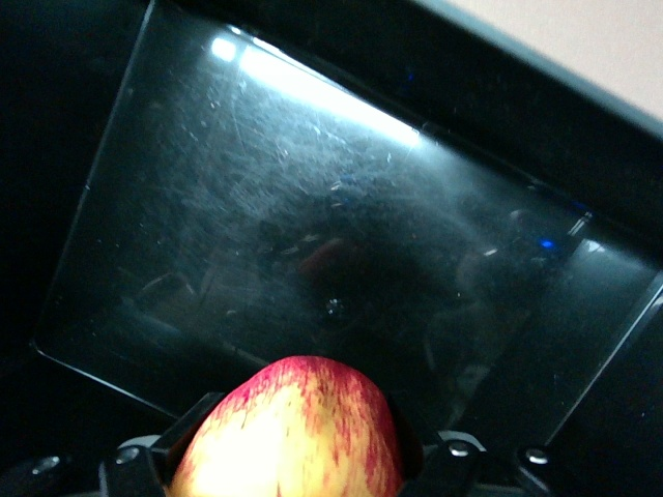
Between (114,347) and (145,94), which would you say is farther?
(114,347)

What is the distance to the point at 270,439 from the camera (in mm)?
96

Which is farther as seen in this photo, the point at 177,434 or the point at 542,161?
the point at 542,161

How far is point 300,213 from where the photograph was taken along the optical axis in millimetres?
214

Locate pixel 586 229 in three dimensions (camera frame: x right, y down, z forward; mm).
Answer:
(130, -12, 206)

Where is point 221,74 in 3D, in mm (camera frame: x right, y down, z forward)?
(-57, -90, 201)

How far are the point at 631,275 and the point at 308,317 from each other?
0.573 ft

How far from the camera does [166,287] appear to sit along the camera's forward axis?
0.230 metres

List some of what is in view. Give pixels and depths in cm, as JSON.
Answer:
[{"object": "red-and-yellow streaked apple", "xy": [295, 440], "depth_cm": 9.5}, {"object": "glossy box floor", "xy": [311, 206], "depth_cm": 21.3}]

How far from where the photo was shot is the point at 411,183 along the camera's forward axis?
8.21 inches

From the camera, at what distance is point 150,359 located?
24.1cm

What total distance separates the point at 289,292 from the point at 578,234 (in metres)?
0.156

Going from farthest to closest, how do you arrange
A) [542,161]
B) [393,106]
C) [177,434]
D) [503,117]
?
1. [393,106]
2. [542,161]
3. [503,117]
4. [177,434]

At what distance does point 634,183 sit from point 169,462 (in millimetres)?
176

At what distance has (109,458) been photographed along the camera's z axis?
0.104m

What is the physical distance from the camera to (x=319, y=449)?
0.307 ft

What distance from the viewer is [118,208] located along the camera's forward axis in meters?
0.221
